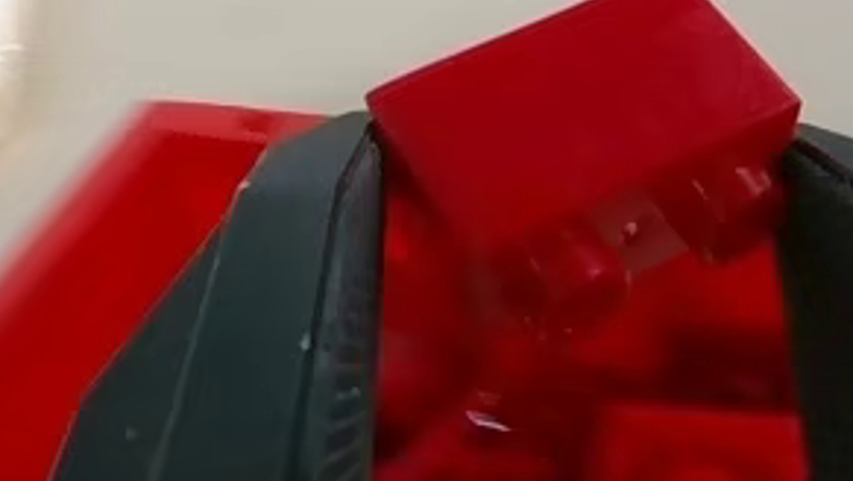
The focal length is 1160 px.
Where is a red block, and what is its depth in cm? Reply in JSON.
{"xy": [608, 139], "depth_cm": 9.6}
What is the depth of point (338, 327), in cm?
7.2
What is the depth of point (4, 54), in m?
0.457
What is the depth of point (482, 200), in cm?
9.3
